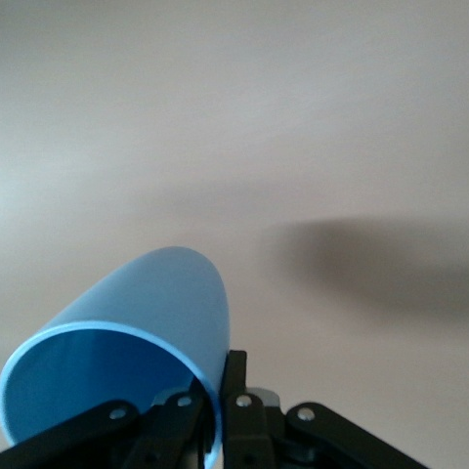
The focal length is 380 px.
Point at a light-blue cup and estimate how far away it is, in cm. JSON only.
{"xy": [147, 331], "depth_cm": 11.0}
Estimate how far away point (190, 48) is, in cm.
28.8
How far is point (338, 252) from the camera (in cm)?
27.8
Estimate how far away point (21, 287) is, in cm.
54.0
